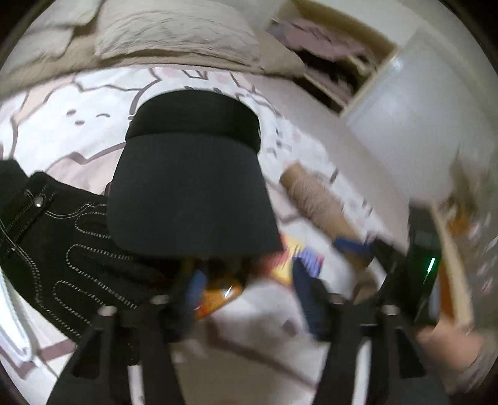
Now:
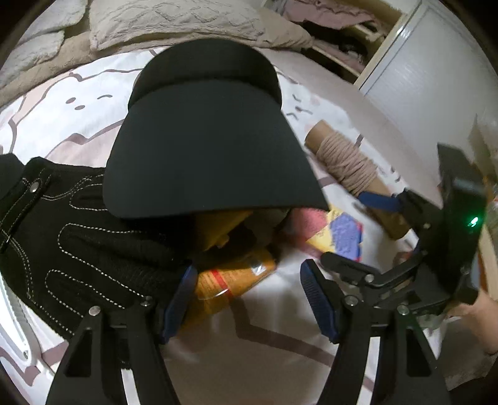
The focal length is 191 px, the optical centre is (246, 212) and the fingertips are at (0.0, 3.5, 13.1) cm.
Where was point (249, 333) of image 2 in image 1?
[219, 344]
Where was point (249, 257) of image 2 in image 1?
[220, 281]
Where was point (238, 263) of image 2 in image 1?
[211, 286]
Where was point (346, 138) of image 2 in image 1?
[318, 179]
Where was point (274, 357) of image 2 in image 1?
[240, 365]
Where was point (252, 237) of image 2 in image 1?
[224, 265]
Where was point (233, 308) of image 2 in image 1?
[205, 323]
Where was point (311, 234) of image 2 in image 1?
[273, 266]
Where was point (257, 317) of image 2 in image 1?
[226, 331]
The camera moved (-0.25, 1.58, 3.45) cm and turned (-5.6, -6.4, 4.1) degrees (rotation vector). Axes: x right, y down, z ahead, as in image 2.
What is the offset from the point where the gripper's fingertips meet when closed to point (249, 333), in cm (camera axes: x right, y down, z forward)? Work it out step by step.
Match in image 1: (219, 344)
Lens distortion: too large to triangulate
Depth ≈ 12.7 cm
Right of the camera ≈ 0.2 cm
Down from the camera ≈ 9.3 cm
From the fingertips = (right, down, depth) − fingertips = (0.2, 9.3, 12.7) − (0.0, 3.5, 13.1) = (0.2, 5.8, -0.4) cm
Would closing now pinch that exact spot? no
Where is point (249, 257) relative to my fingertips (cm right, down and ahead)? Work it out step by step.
Match in image 1: (220, 281)
Lens distortion: small
Without the rotation = (220, 281) rotated by (5.6, 6.4, -4.1) degrees = (246, 261)
Parallax in y = 261 − 257 = 4 px, too small to triangulate
Depth ≈ 15.0 cm
Right of the camera = (x − centre x) × depth ÷ focal length = (249 − 246) × 15.0 ÷ 191 = 0.2 cm
Down from the camera = (y − centre y) × depth ÷ focal length = (257 − 212) × 15.0 ÷ 191 = 3.5 cm
From the fingertips = (right, down, depth) − fingertips = (0.2, 3.5, 15.0) − (0.0, 3.5, 13.1) = (0.2, 0.0, 1.9) cm
Would closing now pinch that exact spot? no
